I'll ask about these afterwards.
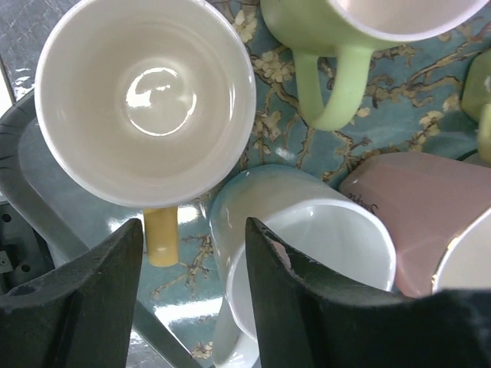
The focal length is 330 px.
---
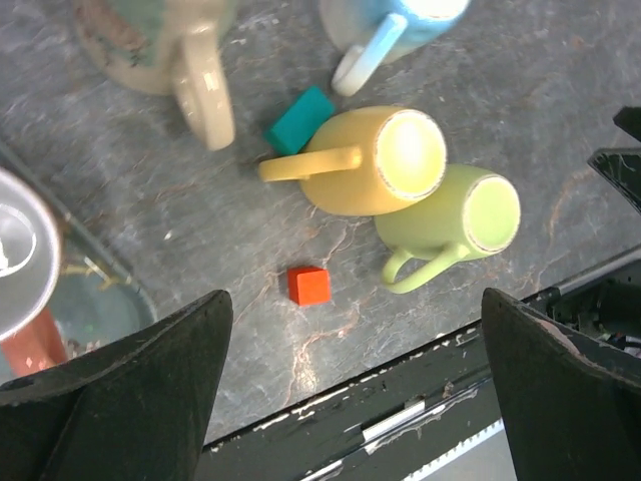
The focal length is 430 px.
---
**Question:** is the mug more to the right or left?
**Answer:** right

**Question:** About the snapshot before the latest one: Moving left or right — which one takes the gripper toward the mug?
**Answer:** left

